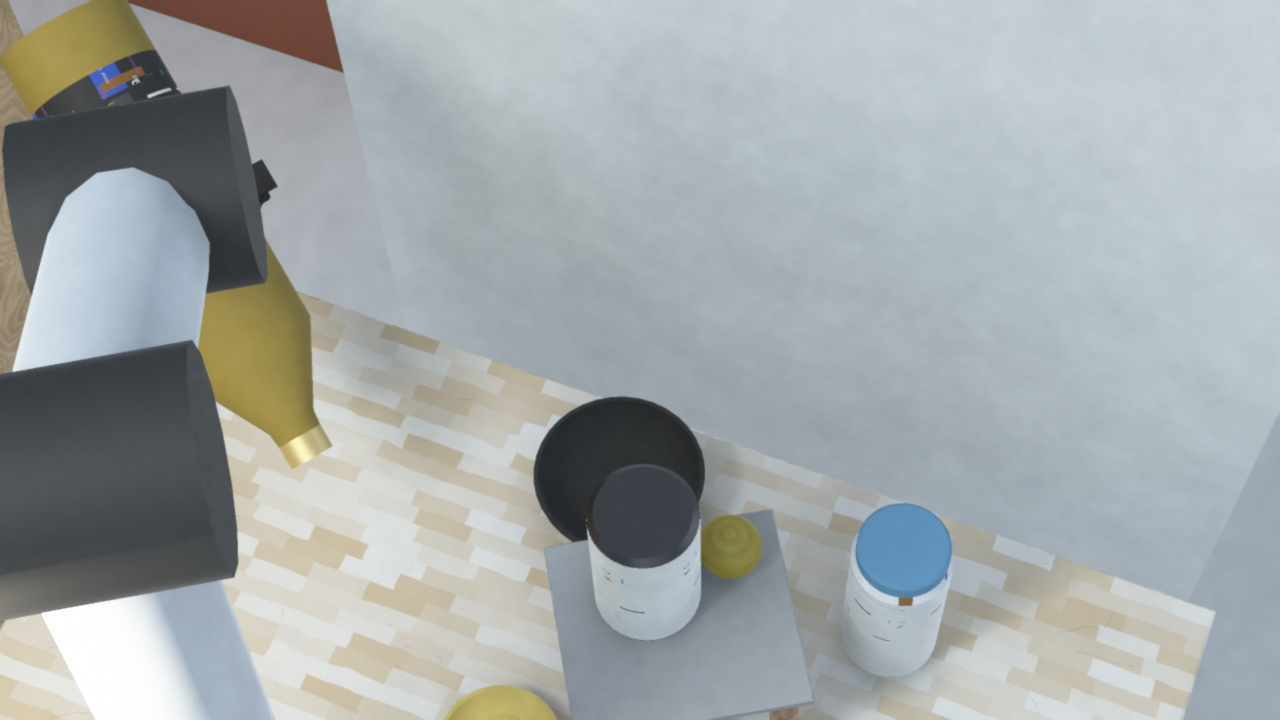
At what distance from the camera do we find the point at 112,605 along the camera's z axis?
94.8 cm

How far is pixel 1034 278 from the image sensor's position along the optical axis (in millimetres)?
1706

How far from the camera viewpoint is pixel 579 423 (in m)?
1.583

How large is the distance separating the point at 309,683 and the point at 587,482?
233mm

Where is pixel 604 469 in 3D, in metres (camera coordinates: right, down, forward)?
(-0.025, 0.076, 1.587)

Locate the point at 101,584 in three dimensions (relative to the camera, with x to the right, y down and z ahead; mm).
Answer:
(-215, 90, 916)

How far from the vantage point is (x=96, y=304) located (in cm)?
98.3

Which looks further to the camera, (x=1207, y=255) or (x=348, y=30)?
(x=348, y=30)

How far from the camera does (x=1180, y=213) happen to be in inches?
61.61

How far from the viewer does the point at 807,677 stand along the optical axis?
55.15 inches

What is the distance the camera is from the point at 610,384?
2.146 m

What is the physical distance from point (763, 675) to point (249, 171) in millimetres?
467

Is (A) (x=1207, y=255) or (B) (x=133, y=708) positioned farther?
(A) (x=1207, y=255)

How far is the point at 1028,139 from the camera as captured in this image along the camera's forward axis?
156.0cm

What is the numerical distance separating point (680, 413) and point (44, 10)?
44.21 inches

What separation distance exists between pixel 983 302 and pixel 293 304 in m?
0.583

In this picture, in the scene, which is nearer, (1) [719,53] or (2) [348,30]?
(1) [719,53]
